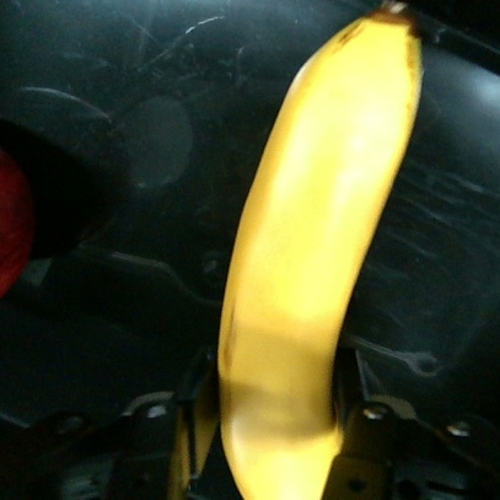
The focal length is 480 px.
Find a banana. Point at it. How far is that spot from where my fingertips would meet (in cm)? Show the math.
Where the fingertips would meet: pixel (277, 390), depth ≈ 16.4 cm
Banana: pixel (316, 279), depth ≈ 12.6 cm
Forward = object depth - fingertip depth = 12.6 - 16.4 = -3.8 cm
Right of the fingertips ≈ 1.3 cm
Down from the fingertips ≈ -4.4 cm
Total distance = sqrt(forward^2 + right^2 + down^2) = sqrt((-3.8)^2 + 1.3^2 + (-4.4)^2) = 6.0 cm
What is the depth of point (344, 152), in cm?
11.8
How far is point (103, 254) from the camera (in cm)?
17.8
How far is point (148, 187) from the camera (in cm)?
16.9
